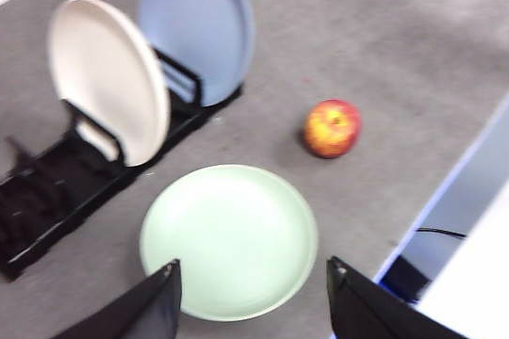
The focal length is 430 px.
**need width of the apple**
7.1 centimeters.

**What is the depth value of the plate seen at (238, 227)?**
52.2 centimeters.

